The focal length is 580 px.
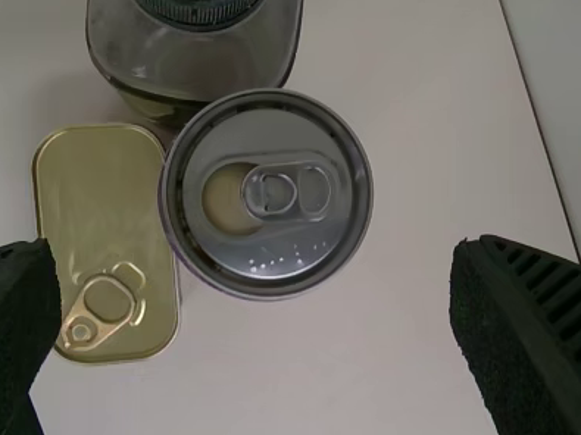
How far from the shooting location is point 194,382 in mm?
298

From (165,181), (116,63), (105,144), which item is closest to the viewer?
(165,181)

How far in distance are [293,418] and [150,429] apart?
0.074 meters

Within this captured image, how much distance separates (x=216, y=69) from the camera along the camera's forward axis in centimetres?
17.1

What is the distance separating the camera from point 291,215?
151 mm

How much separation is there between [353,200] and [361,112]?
0.166 metres

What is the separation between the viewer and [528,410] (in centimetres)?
8.0

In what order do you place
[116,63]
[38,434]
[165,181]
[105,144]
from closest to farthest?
[165,181], [116,63], [105,144], [38,434]

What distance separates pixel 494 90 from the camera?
32.3 centimetres

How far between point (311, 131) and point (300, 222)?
24 mm

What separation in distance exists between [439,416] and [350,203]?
0.686 ft

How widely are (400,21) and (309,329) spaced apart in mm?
174

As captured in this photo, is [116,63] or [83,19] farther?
[83,19]

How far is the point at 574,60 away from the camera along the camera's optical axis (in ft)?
0.940

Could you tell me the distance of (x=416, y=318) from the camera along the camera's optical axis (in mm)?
316

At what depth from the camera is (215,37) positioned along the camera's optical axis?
0.160 meters

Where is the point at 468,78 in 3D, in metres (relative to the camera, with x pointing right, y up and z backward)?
(0.099, 0.078, -0.321)

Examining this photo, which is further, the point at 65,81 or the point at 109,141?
the point at 65,81

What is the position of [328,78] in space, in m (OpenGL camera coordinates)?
(0.020, 0.074, -0.308)

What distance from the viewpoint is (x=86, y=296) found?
0.246 m

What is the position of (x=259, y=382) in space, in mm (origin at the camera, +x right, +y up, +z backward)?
(-16, -87, -303)

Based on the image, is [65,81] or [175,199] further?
[65,81]

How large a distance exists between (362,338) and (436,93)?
0.140 m
